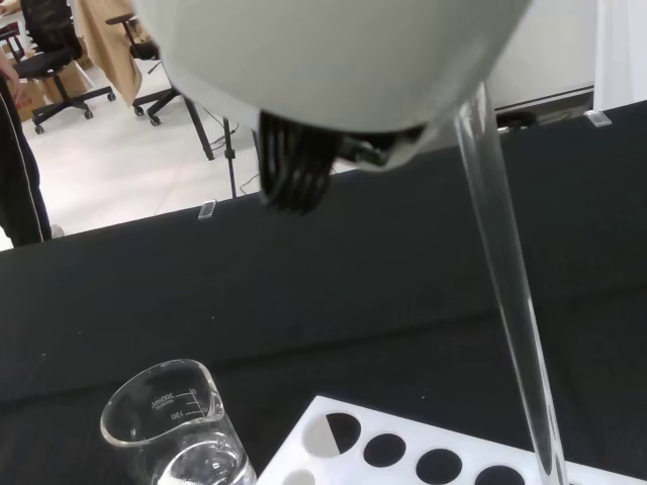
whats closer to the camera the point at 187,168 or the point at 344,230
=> The point at 344,230.
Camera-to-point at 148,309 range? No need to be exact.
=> 65 cm.
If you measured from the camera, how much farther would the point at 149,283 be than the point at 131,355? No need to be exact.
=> 11 cm.
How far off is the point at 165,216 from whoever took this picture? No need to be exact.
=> 84 cm.
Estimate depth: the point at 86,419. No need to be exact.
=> 52 cm.
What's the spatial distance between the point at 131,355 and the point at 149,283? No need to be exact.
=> 13 cm.
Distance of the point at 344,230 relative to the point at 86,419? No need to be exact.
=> 32 cm.
